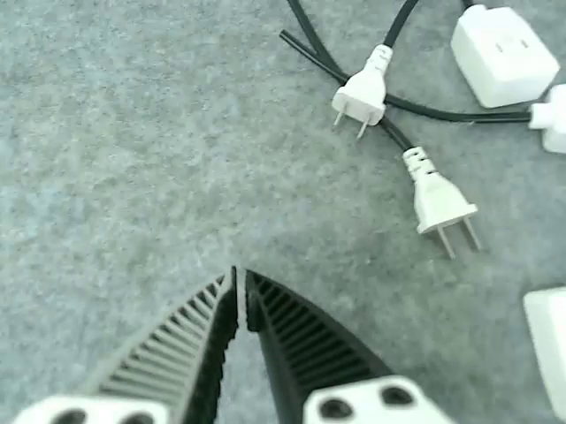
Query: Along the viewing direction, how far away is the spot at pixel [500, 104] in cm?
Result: around 19 centimeters
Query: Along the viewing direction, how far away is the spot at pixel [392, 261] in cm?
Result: around 18 centimeters
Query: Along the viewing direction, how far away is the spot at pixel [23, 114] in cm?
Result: around 21 centimeters
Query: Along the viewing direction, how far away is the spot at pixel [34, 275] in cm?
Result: around 18 centimeters
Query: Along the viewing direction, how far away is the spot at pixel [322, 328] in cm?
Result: around 10 centimeters
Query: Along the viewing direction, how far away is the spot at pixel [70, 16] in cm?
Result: around 23 centimeters
